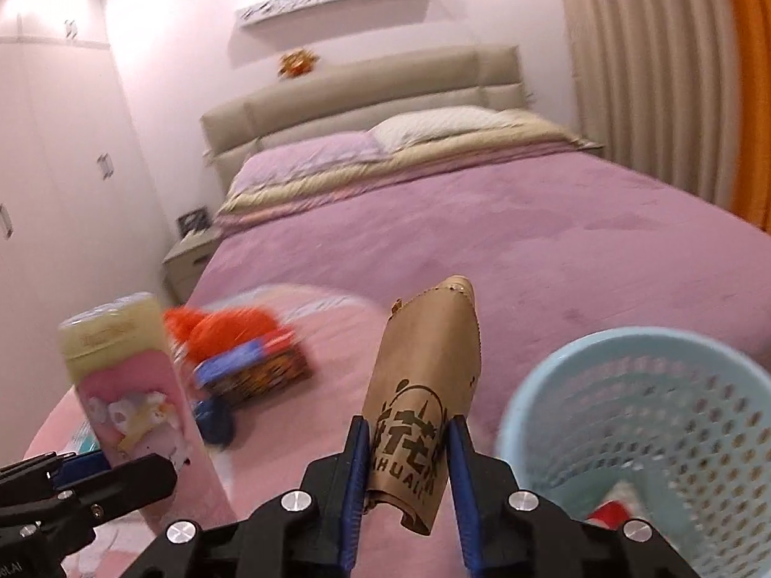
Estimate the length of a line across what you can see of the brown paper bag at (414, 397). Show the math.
Real size ≈ 3.6 cm
Endpoints: (368, 384), (468, 413)
Size in the image = √((468 − 368)² + (413 − 384)²) = 104 px
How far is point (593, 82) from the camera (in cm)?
181.0
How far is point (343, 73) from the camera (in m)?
1.712
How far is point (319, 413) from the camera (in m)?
0.290
